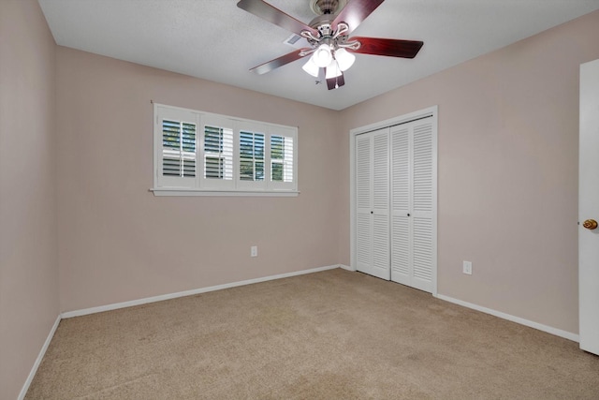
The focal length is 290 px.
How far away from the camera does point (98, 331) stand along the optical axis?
236cm

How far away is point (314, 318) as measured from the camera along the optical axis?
2607mm

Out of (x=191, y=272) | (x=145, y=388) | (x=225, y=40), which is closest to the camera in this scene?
(x=145, y=388)

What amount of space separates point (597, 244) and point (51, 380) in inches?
141

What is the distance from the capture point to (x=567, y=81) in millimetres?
2254

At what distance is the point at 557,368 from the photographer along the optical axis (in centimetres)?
184

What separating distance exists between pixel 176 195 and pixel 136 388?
192 centimetres

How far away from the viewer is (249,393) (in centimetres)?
161

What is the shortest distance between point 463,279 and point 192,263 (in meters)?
2.88

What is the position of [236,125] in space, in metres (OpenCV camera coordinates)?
(-0.77, -0.92, 3.55)

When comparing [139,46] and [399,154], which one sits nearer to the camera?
[139,46]

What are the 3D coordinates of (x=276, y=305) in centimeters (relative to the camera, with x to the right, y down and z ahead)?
(-23, 106, 292)

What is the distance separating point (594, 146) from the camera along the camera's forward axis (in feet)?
6.54

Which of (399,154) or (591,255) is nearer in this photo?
(591,255)

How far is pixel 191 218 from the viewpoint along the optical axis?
3.26 meters

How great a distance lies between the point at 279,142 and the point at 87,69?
2141mm

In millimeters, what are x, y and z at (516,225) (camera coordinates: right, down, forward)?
(1900, 222, 2547)

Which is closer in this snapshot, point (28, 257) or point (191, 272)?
point (28, 257)

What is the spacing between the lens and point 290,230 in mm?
4031

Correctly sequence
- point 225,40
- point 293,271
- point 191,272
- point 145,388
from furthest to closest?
1. point 293,271
2. point 191,272
3. point 225,40
4. point 145,388

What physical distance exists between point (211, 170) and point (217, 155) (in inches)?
8.1

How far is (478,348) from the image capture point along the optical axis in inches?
81.8

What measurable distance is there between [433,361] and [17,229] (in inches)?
103
